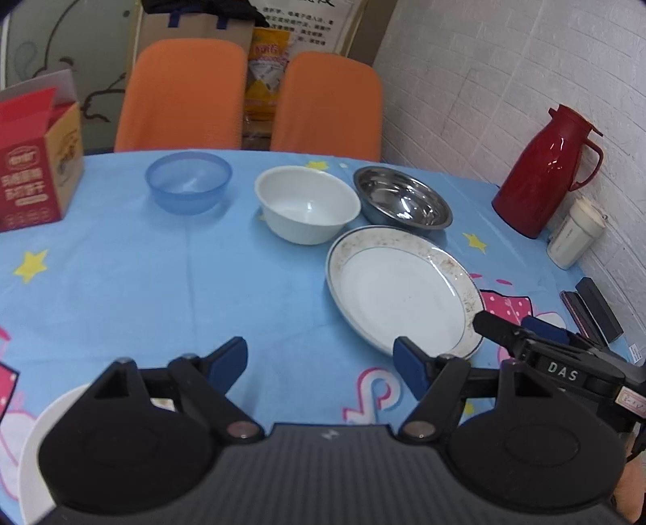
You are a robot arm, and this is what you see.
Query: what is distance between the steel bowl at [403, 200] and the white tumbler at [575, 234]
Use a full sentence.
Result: Measured point to point, the steel bowl at [403, 200] and the white tumbler at [575, 234] are 379 millimeters apart.
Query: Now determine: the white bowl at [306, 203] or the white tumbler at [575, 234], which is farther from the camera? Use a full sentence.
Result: Of the pair the white bowl at [306, 203] and the white tumbler at [575, 234], the one farther out is the white tumbler.
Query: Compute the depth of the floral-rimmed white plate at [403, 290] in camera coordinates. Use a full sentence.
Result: The estimated depth of the floral-rimmed white plate at [403, 290] from the camera is 314 millimeters.
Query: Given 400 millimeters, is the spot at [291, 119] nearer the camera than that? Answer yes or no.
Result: no
